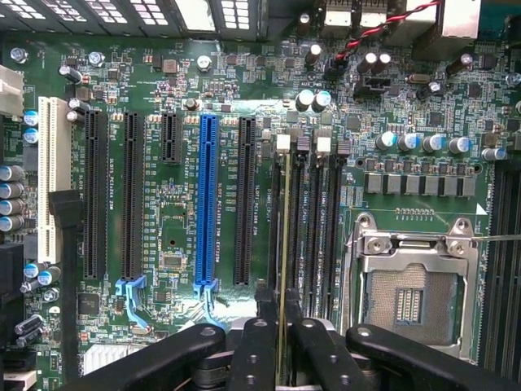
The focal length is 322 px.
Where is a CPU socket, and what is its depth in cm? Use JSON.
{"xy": [411, 301], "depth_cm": 18.1}
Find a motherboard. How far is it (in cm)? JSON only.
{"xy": [171, 204], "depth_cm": 17.9}
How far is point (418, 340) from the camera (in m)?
0.182
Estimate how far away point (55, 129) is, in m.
0.162
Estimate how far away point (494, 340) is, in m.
0.184
